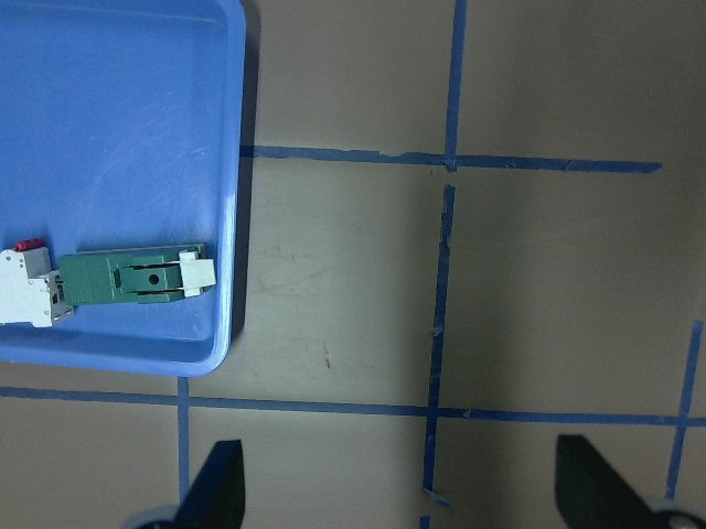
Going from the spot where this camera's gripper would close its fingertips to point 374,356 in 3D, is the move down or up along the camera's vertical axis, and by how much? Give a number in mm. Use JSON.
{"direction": "down", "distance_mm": 28}

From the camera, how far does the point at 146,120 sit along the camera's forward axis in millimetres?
446

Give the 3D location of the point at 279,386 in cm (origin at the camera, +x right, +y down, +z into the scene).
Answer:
(-7.3, 11.5, 48.9)

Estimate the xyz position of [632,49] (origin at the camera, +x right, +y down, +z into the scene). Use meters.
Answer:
(0.234, -0.184, 0.431)

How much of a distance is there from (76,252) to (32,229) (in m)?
0.045

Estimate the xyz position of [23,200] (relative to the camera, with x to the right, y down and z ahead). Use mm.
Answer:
(-300, -60, 461)

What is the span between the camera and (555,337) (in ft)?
1.564

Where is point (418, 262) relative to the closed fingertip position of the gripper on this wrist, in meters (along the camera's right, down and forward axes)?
(0.045, -0.061, 0.306)

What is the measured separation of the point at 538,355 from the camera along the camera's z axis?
0.480m

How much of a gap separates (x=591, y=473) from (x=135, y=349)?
431mm

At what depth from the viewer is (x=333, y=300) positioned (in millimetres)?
474

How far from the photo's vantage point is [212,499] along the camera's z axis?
0.116 meters

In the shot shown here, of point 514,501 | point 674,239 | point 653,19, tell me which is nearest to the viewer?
point 653,19

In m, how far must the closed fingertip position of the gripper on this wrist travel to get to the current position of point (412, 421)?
0.348

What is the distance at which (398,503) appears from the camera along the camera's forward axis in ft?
1.670

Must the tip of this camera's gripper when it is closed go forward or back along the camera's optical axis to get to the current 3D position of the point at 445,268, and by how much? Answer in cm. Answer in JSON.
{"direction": "forward", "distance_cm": 30.6}

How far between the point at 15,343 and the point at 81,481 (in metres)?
0.157

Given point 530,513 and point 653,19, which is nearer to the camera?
point 653,19

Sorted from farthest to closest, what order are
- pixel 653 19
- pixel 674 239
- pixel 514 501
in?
pixel 514 501, pixel 674 239, pixel 653 19

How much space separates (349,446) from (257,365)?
12.0cm

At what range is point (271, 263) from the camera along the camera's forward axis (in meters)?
0.468

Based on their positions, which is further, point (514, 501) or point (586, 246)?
point (514, 501)

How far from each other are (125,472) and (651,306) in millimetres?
529

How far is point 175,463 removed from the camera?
50.5 cm

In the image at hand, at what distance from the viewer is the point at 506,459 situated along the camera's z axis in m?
0.499

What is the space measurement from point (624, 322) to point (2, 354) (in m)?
0.565

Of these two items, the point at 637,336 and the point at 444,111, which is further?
the point at 637,336
